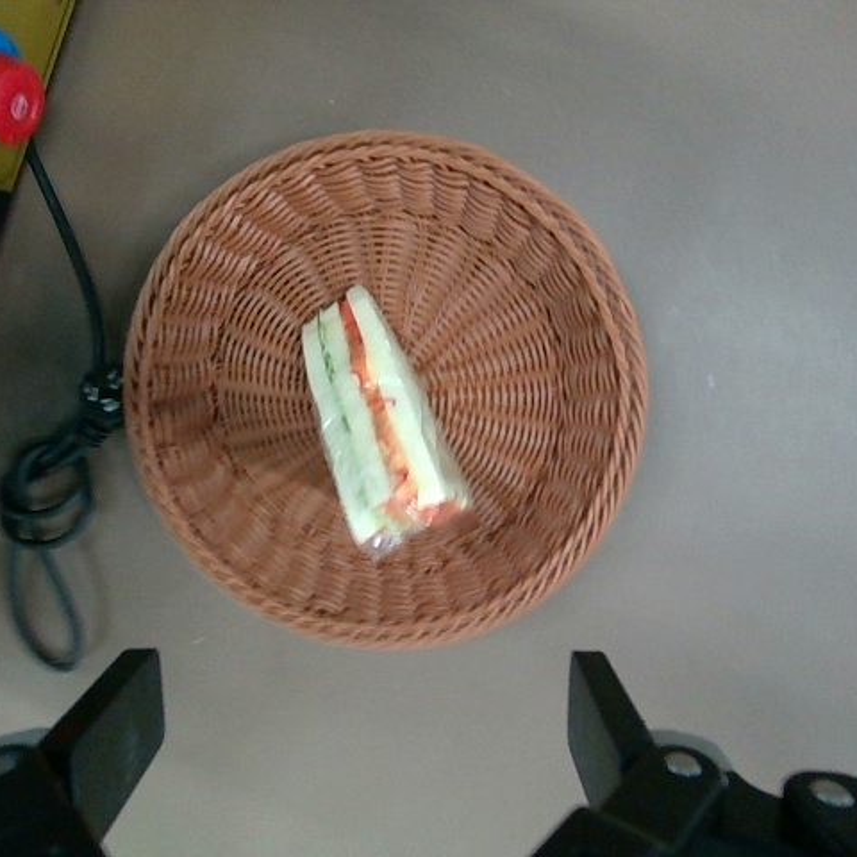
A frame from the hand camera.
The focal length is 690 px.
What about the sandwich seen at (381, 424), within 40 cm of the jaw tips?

Yes.

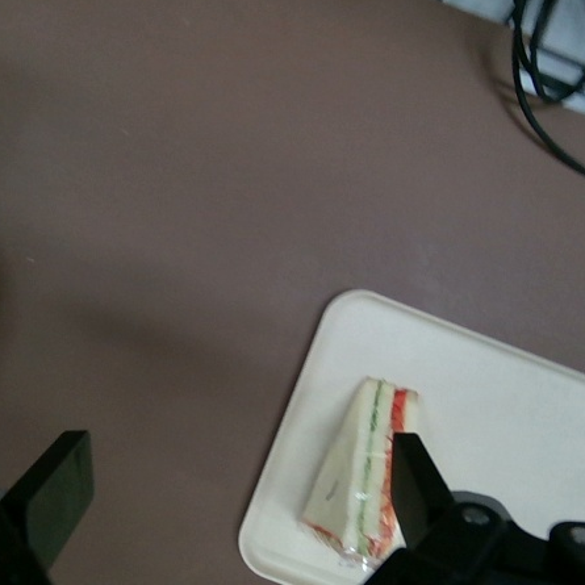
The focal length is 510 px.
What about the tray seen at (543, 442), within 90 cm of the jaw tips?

Yes.

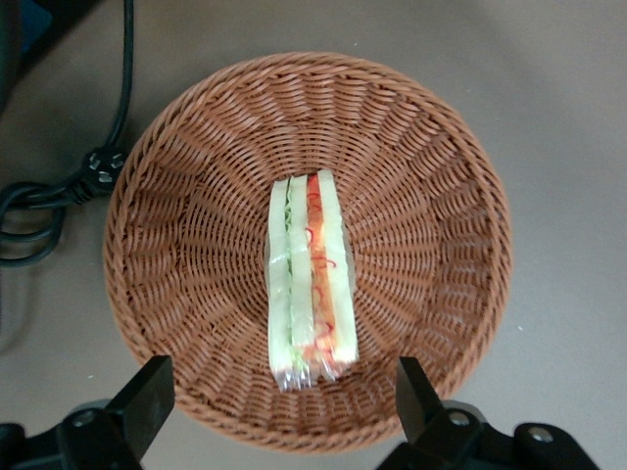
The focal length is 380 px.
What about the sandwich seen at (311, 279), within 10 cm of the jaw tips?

Yes.

